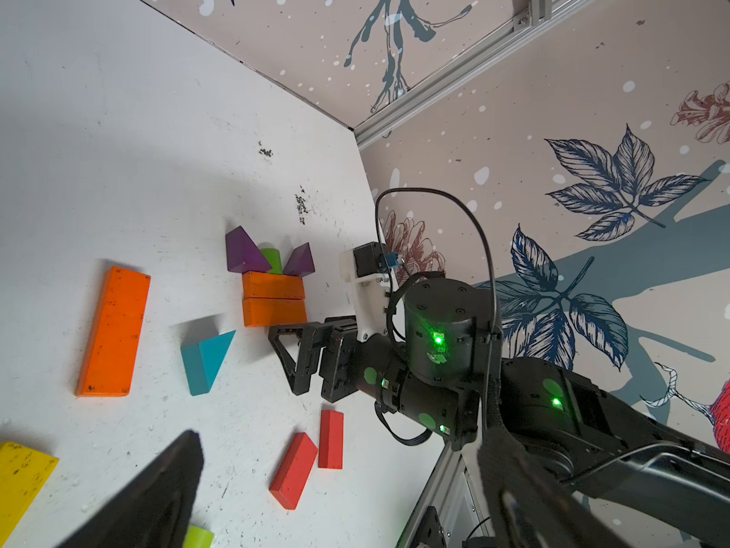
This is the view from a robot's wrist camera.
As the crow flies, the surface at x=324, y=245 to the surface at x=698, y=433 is 64.6 cm.
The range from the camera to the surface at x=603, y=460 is 22.5 cm.
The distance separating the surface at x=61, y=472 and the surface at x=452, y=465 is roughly 68.0 cm.
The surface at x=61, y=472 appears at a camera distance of 18.2 cm.
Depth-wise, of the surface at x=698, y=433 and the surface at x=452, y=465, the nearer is the surface at x=698, y=433.
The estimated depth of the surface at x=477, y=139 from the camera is 67.8 cm.
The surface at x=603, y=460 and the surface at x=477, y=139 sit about 60.2 cm from each other.
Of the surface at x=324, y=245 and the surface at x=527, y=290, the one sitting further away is the surface at x=527, y=290.
